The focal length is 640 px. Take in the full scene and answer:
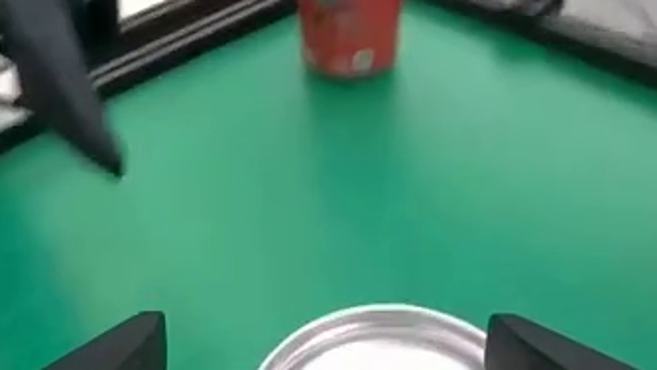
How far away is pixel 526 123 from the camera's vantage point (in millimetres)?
367

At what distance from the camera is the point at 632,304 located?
0.275 metres

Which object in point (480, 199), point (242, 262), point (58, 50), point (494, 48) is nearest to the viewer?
point (58, 50)

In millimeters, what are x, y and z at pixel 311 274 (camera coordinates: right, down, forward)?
(-8, 41, 290)

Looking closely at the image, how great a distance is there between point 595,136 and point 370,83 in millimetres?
129

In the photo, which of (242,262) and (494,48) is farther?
(494,48)

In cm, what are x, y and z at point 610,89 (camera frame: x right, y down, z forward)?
(16.2, -5.4, 38.9)

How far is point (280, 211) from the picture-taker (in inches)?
12.62

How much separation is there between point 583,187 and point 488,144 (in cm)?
5.3

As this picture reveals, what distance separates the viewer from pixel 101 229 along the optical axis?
314 mm

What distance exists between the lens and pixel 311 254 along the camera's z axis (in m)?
0.299

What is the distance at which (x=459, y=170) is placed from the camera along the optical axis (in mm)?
340

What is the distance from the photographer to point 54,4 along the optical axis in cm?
19.1

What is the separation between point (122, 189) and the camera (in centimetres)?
33.5

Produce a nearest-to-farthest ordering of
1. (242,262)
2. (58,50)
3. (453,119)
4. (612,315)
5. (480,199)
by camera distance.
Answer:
1. (58,50)
2. (612,315)
3. (242,262)
4. (480,199)
5. (453,119)

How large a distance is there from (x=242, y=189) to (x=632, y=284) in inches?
7.32

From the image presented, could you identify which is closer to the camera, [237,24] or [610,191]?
[610,191]

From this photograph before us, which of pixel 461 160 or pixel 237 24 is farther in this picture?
pixel 237 24

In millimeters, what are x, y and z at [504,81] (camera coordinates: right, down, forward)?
(104, -61, 397)

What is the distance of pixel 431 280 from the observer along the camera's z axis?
0.938 ft

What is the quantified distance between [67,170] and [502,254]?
9.22 inches

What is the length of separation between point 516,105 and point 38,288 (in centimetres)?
27.6

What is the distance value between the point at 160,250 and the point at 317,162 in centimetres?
9.8
